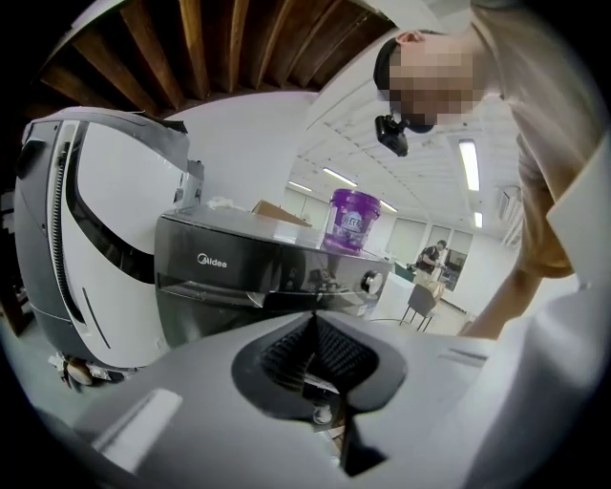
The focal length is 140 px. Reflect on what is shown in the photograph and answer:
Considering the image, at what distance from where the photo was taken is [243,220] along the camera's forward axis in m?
0.35

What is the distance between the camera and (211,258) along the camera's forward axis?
0.646 ft

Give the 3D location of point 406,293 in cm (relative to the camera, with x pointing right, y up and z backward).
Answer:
(180.8, -96.9, -227.3)

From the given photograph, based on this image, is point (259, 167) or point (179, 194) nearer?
point (179, 194)

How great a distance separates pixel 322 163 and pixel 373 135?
200.7 centimetres

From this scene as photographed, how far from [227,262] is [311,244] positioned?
0.17m

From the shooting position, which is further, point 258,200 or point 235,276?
point 258,200

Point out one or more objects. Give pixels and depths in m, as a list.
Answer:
- machine (249, 278): 0.228 m

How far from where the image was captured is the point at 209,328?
0.717 feet

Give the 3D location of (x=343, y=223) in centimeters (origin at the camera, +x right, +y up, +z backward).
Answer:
(10.1, 5.1, -41.0)

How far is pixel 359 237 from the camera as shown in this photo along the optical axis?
41.3 cm

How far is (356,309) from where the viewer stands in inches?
14.96

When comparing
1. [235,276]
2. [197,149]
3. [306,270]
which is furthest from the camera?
[197,149]

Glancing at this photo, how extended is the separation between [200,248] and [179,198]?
48.8 centimetres

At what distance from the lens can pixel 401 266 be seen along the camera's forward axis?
4.74m

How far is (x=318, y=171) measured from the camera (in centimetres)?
430.5

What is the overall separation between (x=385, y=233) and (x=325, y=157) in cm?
429.5

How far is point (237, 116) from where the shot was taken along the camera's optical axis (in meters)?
1.10
